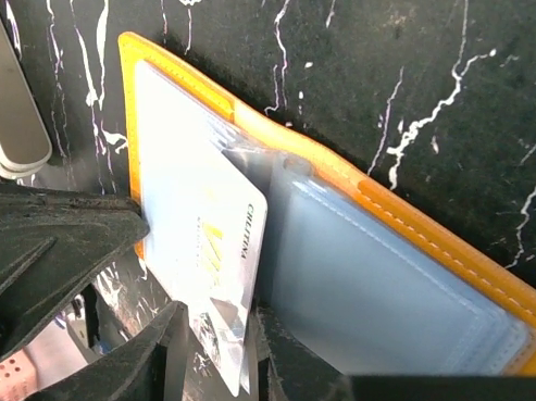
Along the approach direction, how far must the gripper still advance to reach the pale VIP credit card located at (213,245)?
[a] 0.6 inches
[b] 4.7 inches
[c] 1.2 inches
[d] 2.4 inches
[a]
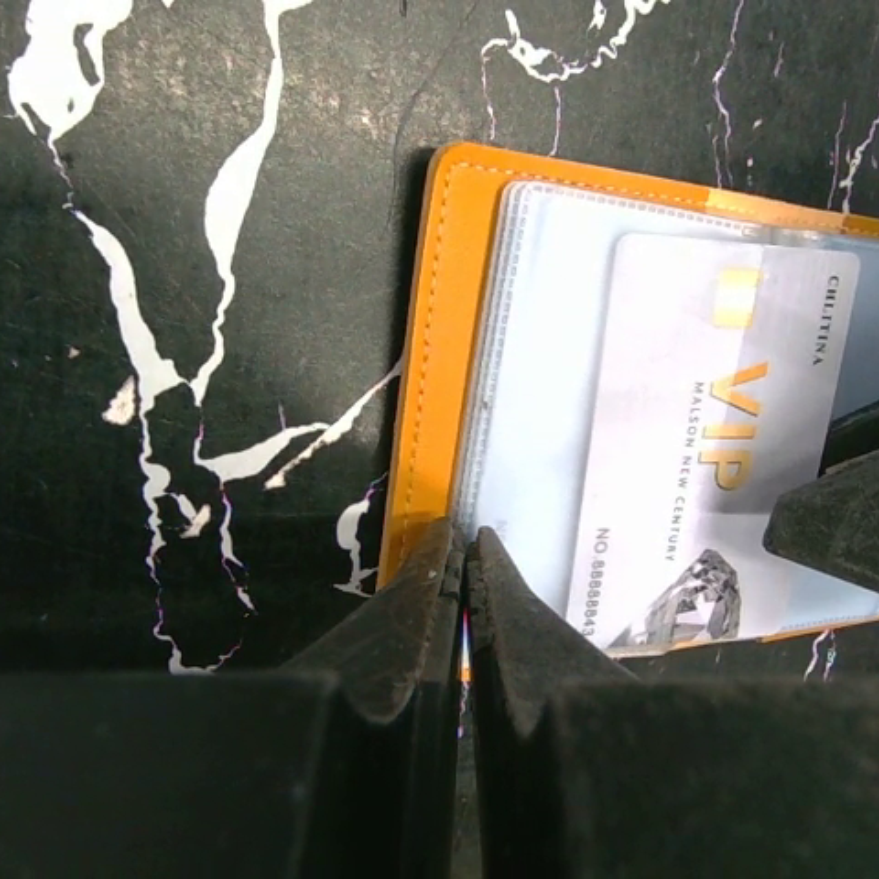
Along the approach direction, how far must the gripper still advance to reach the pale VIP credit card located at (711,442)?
0.9 inches
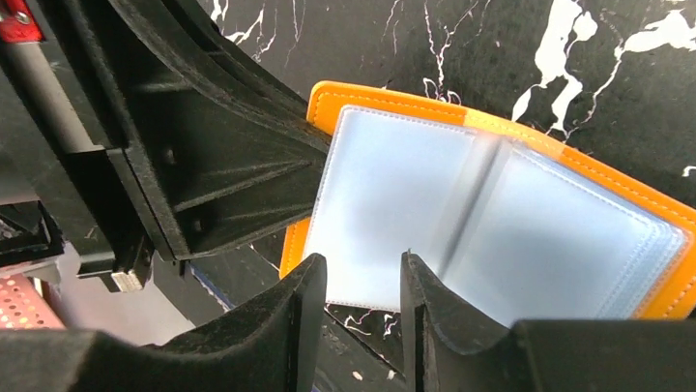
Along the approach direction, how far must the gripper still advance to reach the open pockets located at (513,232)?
0.3 inches
